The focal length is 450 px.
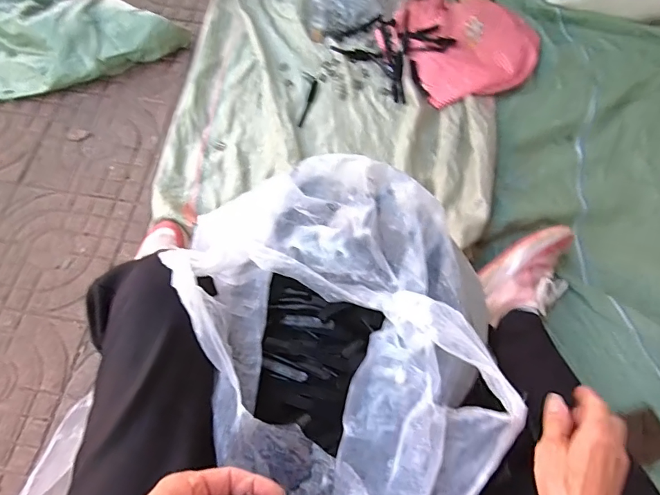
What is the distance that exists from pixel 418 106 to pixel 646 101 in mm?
510

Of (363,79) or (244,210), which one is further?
(363,79)

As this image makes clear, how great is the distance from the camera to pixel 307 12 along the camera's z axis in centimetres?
112.5

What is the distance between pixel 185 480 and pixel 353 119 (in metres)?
0.83

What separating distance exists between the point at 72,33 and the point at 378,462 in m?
1.08

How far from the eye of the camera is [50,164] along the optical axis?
96.0 centimetres

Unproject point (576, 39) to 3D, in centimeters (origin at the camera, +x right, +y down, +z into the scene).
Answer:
(58.4, -49.2, 107.2)

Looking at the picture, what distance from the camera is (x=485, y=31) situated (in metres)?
1.06

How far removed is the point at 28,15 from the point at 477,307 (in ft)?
3.83

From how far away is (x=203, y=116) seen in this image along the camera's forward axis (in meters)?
1.00

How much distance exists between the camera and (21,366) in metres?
0.79

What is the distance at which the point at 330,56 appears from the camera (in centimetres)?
108.3

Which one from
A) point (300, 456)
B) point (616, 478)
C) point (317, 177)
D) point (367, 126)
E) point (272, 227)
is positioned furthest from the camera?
point (367, 126)

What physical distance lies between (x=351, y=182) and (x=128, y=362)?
28.1 cm

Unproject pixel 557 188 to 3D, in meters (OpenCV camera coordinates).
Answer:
(0.461, -0.120, 0.916)

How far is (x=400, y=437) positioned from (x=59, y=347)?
0.68 metres

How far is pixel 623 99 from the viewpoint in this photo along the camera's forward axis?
99.6 centimetres

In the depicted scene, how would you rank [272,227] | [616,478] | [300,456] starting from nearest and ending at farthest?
1. [616,478]
2. [300,456]
3. [272,227]

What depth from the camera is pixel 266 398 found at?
1.492 feet

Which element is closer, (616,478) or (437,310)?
(616,478)

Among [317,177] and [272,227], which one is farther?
[317,177]

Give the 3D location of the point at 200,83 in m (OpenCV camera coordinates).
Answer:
(-0.296, -0.375, 1.038)

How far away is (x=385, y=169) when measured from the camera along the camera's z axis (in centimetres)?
48.3
